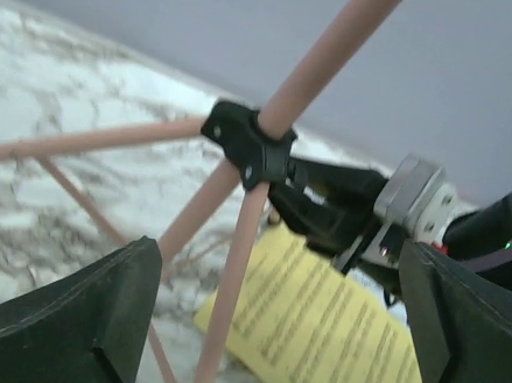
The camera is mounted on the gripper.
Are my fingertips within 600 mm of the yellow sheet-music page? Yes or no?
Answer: Yes
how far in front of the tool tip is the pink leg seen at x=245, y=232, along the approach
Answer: 75 mm
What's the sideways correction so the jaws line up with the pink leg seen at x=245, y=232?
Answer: Left 25 mm
